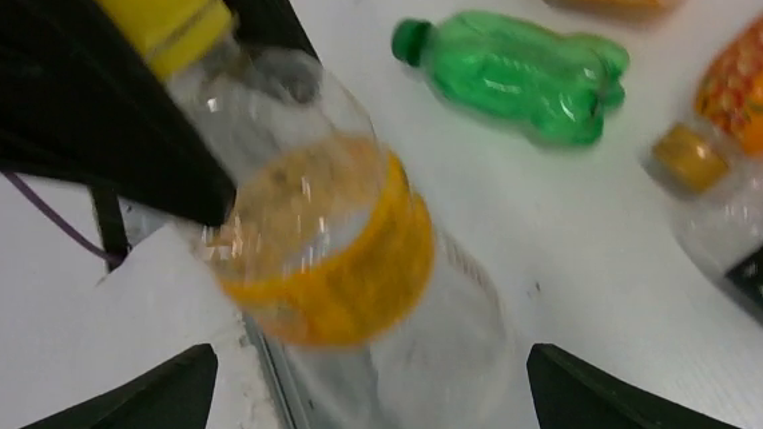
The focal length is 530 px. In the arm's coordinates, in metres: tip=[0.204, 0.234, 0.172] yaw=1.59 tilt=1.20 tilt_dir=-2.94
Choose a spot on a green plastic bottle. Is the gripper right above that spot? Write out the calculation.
Green plastic bottle: at (499, 66)
Going straight down, the gripper lands at: (369, 360)
Gap right in the picture ≈ 0.022 m
Gap up in the picture ≈ 0.197 m
Picture right, in the arm's axes = (cos(yaw), sin(yaw)) = (cos(1.59), sin(1.59)) = (-0.019, 1.000)
Picture up, in the arm's axes = (-sin(yaw), cos(yaw)) = (-1.000, -0.019)
Move = gap right · picture right + gap up · picture up = 0.022 · (-0.019, 1.000) + 0.197 · (-1.000, -0.019) = (-0.197, 0.018) m
Goal = tip + move = (0.204, 0.234) + (-0.197, 0.018) = (0.007, 0.252) m
Distance to move = √((-0.197)² + 0.018²) = 0.198 m
Lined up (within 0.02 m)? 0.198 ≥ 0.02, so no
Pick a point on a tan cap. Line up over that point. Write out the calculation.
Tan cap: at (683, 153)
Going straight down, the gripper lands at: (369, 360)
Gap right in the picture ≈ 0.108 m
Gap up in the picture ≈ 0.117 m
Picture right, in the arm's axes = (cos(yaw), sin(yaw)) = (cos(1.59), sin(1.59)) = (-0.019, 1.000)
Picture up, in the arm's axes = (-sin(yaw), cos(yaw)) = (-1.000, -0.019)
Move = gap right · picture right + gap up · picture up = 0.108 · (-0.019, 1.000) + 0.117 · (-1.000, -0.019) = (-0.119, 0.106) m
Goal = tip + move = (0.204, 0.234) + (-0.119, 0.106) = (0.085, 0.340) m
Distance to move = √((-0.119)² + 0.106²) = 0.159 m
Lined up to begin with (within 0.02 m)? 0.159 ≥ 0.02, so no
